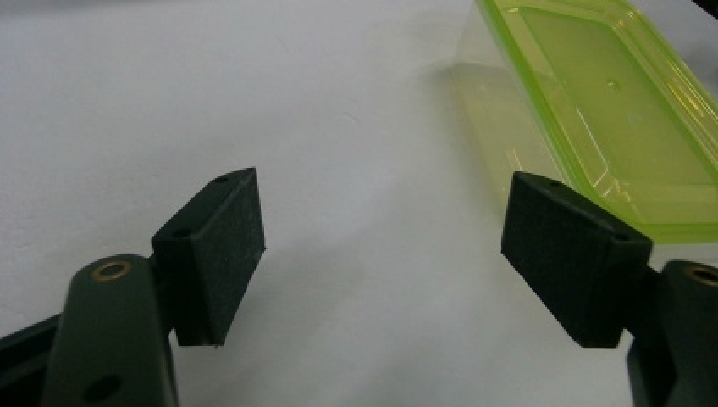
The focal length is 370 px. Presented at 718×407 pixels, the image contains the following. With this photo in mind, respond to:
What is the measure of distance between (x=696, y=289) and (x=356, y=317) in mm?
91

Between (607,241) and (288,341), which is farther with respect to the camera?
(288,341)

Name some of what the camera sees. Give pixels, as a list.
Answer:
- container (610, 109)

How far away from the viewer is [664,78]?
0.188 meters

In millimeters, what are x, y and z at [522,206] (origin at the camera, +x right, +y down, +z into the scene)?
(45, 1, 100)

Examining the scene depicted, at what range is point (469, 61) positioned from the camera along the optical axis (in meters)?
0.201

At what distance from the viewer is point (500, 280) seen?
153 millimetres

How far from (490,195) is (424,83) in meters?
0.073

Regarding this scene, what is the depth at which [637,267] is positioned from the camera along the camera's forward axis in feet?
0.238

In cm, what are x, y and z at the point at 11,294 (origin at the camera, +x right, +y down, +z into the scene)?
(-9.7, 2.5, 10.2)

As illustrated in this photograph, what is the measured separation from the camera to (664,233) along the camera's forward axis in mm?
135

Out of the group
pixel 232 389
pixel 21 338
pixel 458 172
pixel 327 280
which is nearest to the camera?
pixel 21 338

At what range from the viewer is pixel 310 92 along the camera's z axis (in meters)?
0.175

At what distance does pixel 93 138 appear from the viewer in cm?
13.2

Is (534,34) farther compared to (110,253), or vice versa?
(534,34)

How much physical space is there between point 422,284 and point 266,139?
0.086m

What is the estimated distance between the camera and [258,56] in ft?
0.578

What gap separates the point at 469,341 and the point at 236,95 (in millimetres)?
139
